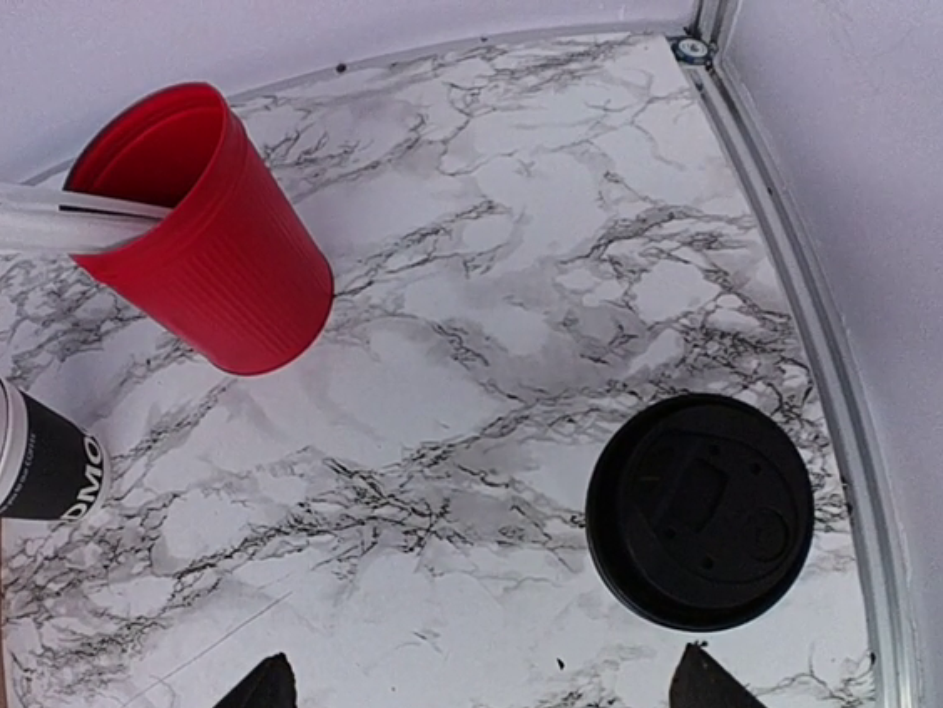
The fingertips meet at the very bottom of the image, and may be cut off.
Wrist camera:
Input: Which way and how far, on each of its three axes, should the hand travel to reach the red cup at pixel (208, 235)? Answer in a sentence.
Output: Travel 12.1 cm left, 5.1 cm up and 18.1 cm forward.
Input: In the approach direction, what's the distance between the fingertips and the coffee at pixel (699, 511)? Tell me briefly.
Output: About 8.9 cm, forward only.
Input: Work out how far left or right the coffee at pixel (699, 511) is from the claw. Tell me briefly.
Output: About 7.6 cm right.
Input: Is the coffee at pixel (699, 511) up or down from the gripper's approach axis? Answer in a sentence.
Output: For pointing at the coffee at pixel (699, 511), the required vertical shift in the gripper's frame is down.
